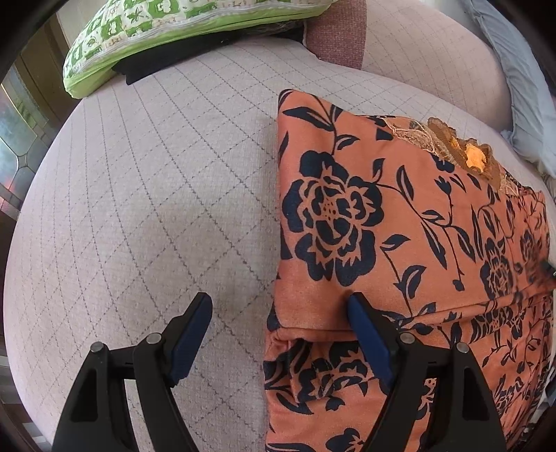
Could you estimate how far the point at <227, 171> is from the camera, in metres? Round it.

I'd say 0.15 metres.

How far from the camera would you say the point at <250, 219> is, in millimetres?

The camera is 140 millimetres from the point at <250, 219>.

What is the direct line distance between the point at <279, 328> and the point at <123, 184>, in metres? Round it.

Looks like 0.18 metres.

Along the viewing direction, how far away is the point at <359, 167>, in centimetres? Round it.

About 14 centimetres from the camera.

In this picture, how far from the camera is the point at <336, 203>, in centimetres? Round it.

The camera is 13 centimetres from the point at <336, 203>.

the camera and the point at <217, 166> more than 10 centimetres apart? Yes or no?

yes

